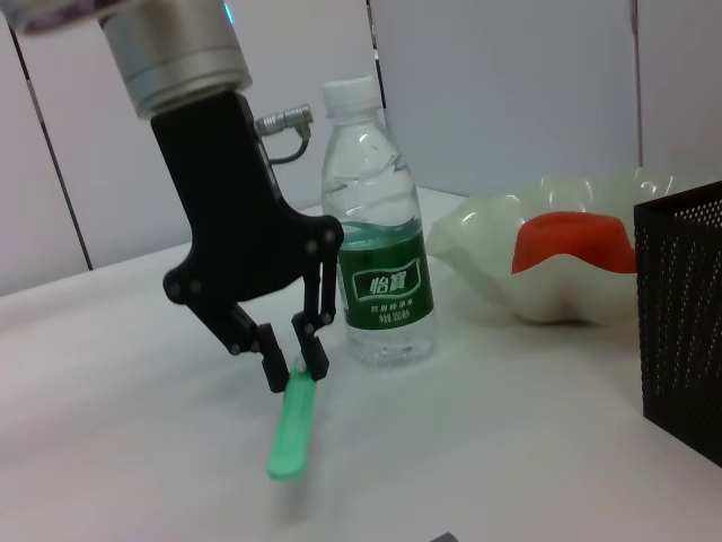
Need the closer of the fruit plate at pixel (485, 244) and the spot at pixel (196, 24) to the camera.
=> The spot at pixel (196, 24)
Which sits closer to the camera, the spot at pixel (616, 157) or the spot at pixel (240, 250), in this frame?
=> The spot at pixel (240, 250)
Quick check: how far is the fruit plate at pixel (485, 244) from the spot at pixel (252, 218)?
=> Approximately 30.1cm
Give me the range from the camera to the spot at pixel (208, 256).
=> Approximately 29.8cm
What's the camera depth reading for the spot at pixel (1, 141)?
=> Approximately 72.8cm
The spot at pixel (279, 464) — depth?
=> Approximately 29.0cm
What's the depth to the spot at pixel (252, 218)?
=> Approximately 29.2cm
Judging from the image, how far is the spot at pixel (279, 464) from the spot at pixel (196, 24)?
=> Approximately 18.1cm
